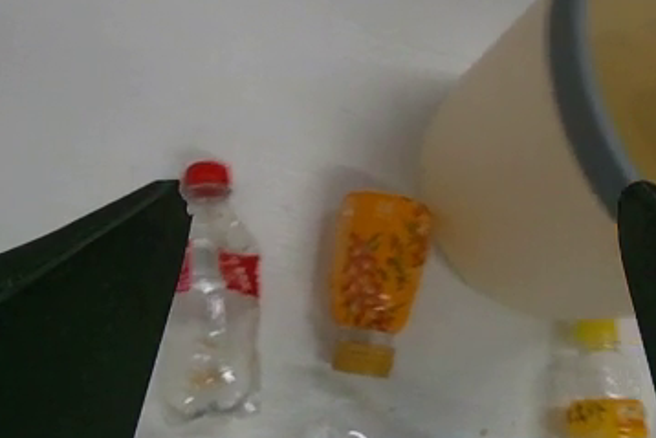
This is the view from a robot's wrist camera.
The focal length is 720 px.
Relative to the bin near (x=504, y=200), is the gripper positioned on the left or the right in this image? left
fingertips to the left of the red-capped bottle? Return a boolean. False
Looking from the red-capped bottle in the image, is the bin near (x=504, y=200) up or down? up
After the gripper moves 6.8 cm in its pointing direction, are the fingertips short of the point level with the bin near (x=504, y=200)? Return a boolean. True
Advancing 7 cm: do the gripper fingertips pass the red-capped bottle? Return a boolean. False
